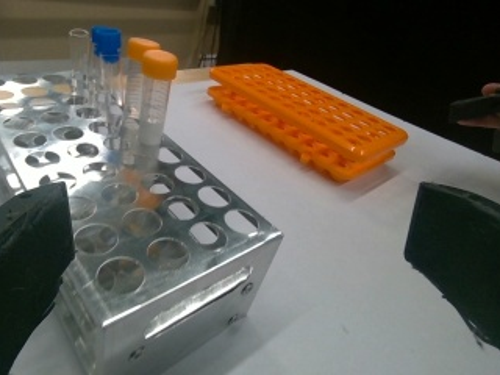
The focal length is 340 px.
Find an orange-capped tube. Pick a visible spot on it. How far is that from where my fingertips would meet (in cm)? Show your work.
Where the fingertips would meet: pixel (233, 193), depth ≈ 11.2 cm
Orange-capped tube: pixel (160, 60), depth ≈ 19.3 cm
Ahead = object depth − fingertip depth = 19.3 − 11.2 = 8.1 cm
Right of the fingertips ≈ -3.4 cm
Down from the fingertips ≈ -7.5 cm
Total distance = √(ahead² + right² + down²) = √(8.1² + (-3.4)² + (-7.5)²) = 11.6 cm
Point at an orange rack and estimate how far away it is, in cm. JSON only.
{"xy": [339, 138], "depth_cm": 35.6}
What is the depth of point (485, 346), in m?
0.23
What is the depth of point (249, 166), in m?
0.37
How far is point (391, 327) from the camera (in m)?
0.23
